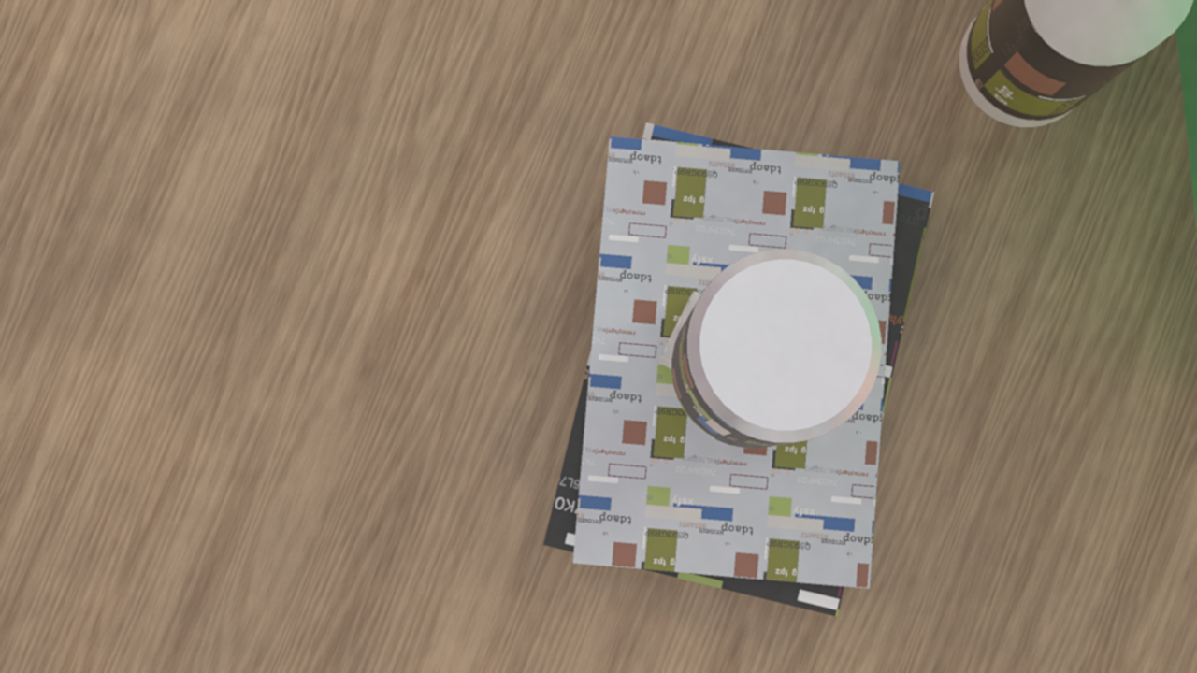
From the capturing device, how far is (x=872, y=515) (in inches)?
27.93

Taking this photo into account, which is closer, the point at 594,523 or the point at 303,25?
the point at 594,523

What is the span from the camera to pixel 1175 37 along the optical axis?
761 mm

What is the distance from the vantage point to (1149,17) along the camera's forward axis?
1.996 feet

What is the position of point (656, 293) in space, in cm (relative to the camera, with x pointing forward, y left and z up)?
(71.7, -2.5, 1.9)

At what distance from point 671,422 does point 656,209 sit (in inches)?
3.63

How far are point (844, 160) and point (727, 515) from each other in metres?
0.162

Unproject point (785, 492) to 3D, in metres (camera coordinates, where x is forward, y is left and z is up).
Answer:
(0.710, -0.080, -0.066)

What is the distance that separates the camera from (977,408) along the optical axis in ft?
2.450

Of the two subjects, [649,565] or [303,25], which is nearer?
[649,565]

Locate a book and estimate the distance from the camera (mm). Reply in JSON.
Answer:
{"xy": [634, 409], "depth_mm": 713}

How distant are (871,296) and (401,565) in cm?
23.7

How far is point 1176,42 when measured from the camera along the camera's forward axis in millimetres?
761

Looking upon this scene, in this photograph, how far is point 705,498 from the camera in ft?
2.328

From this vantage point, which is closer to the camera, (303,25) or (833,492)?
(833,492)

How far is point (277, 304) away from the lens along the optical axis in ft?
2.459

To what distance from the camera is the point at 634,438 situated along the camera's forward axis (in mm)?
712

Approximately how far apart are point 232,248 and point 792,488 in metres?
0.272
